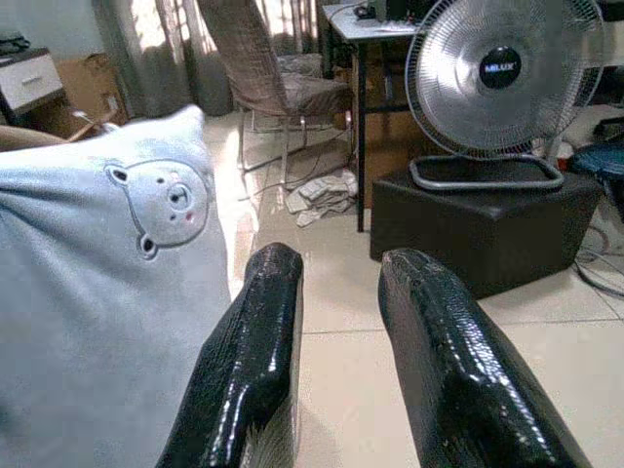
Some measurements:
Q1. how far is it the surface at 344,171 to the chair near 268,72
Tell me briefly.
A1. Around 48.0 cm, point to point.

Q2. depth from camera for the surface at 490,90
Tell me briefly.
A2. Somewhere near 95.7 cm.

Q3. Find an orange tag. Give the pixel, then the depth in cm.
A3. I can't spot any orange tag.

